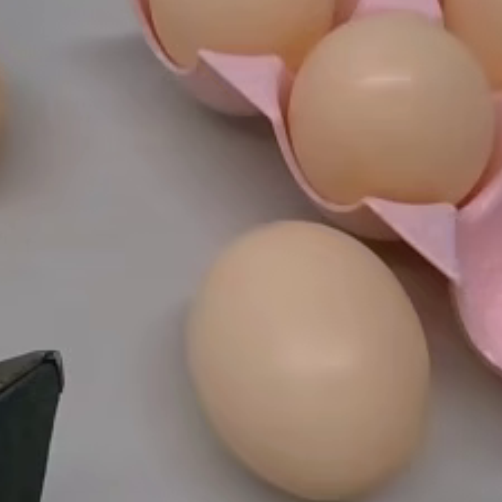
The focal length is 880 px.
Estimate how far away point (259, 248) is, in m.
0.14
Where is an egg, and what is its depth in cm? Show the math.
Pixel: (309, 369)
Endpoints: (245, 234), (373, 490)
Size in pixels = sqrt((373 - 245)^2 + (490 - 234)^2) = 286 px
Real size ≈ 4.5 cm
Distance from the camera = focal length * real size / size in pixels = 880 * 4.5 / 286 = 13.8 cm
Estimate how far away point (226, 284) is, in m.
0.14
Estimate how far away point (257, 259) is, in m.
0.14
